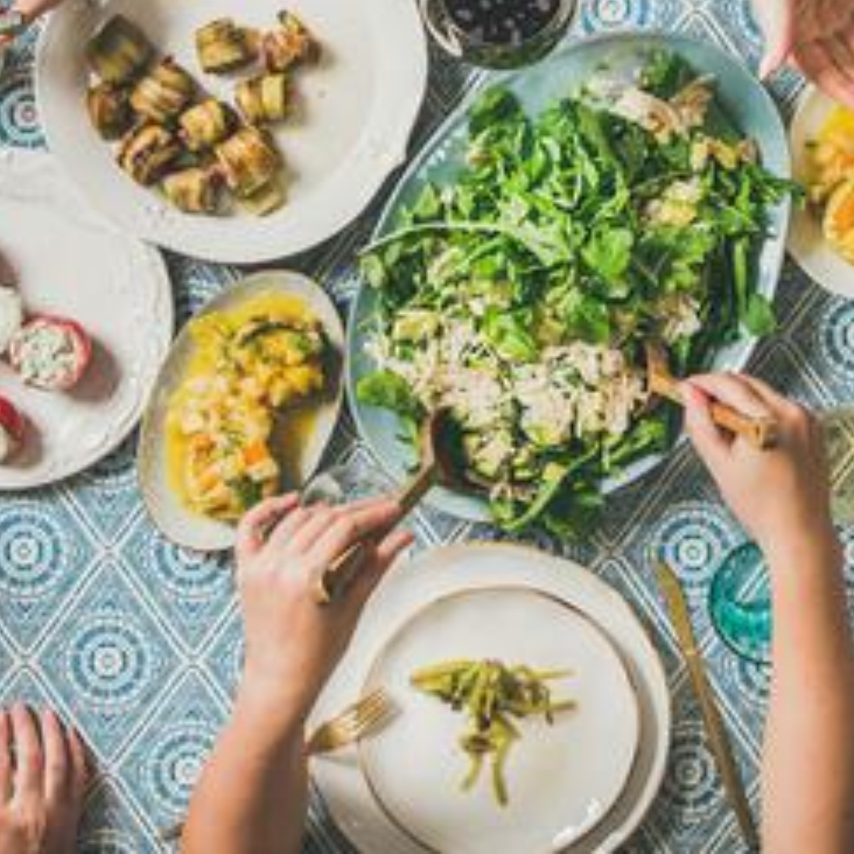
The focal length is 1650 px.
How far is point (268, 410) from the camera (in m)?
2.316
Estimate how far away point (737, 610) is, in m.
2.277
